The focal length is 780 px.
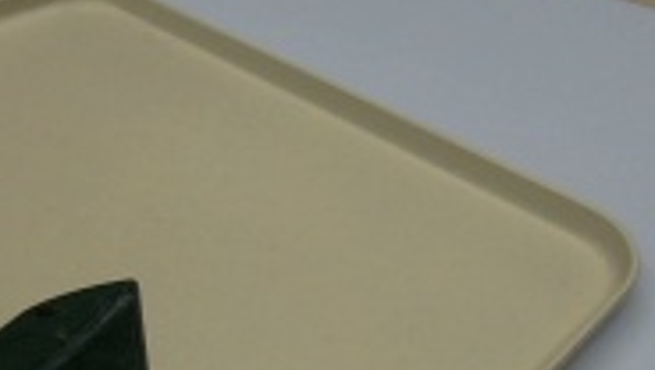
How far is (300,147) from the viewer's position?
354mm

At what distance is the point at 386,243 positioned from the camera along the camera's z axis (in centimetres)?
29.7

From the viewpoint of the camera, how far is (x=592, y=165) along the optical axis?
0.341m

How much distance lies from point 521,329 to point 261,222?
111 mm

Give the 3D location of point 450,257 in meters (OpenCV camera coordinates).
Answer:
(0.047, 0.028, 0.288)

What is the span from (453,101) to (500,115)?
0.025m

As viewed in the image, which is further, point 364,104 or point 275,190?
point 364,104

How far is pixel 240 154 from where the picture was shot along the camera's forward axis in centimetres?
35.0

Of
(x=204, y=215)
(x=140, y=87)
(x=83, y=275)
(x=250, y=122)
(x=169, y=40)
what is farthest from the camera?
(x=169, y=40)

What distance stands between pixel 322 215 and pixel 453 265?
0.059 m

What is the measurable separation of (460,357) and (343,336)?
40 mm

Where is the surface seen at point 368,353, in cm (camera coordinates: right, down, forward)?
(1.4, 5.6, 25.2)

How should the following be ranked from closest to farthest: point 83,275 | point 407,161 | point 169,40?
point 83,275, point 407,161, point 169,40

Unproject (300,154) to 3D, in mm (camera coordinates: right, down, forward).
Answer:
(-11, -13, 349)

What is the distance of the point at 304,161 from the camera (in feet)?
1.133

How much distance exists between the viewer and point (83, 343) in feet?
0.257

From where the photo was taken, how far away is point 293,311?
0.269 meters

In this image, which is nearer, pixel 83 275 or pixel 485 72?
pixel 83 275

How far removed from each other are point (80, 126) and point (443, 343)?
207 mm

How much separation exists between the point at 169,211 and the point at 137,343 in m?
0.235

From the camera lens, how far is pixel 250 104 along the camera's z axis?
0.387 meters

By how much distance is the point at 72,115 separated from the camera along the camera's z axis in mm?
382

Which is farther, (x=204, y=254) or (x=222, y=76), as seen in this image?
(x=222, y=76)
